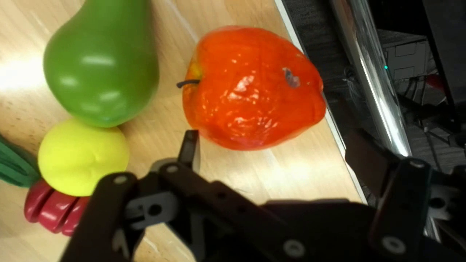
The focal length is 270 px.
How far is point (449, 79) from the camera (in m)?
0.30
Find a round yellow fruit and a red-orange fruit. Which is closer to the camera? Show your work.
Round yellow fruit: at (83, 157), depth ≈ 18.9 cm
Red-orange fruit: at (251, 87), depth ≈ 13.7 cm
Compare the depths: 13.7 < 18.9
Answer: red-orange fruit
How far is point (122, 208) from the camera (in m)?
0.09
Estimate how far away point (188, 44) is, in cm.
20.1
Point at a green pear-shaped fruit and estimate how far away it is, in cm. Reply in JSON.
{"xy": [101, 69], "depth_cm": 14.9}
